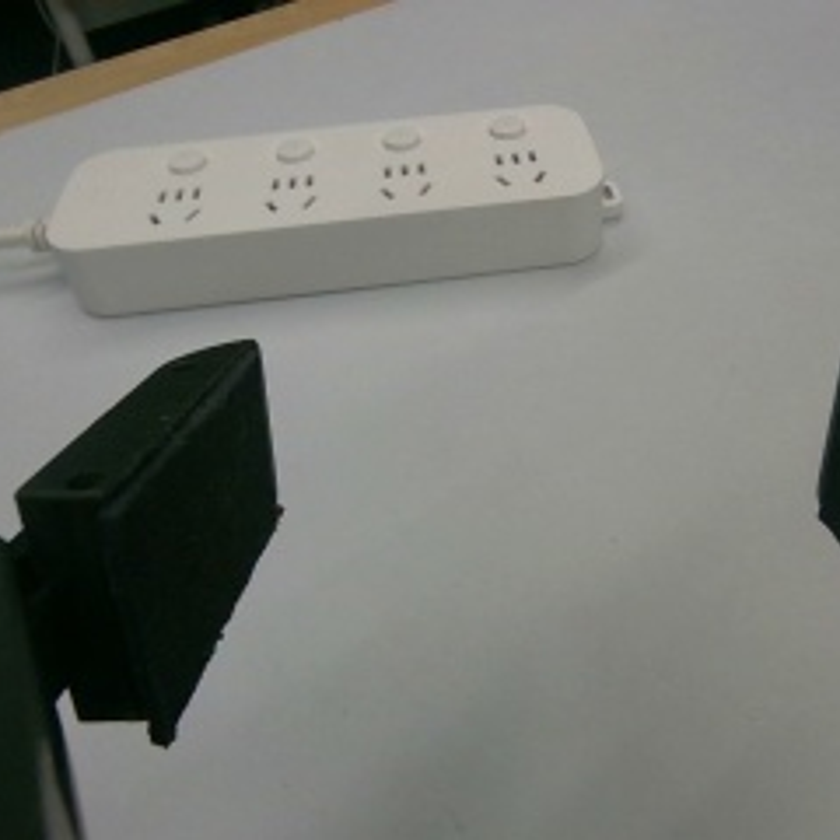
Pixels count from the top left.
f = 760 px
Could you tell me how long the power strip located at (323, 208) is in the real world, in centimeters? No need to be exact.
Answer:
About 20 cm, I think.
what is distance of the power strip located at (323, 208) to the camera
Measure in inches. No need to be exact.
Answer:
Estimated at 11 in.
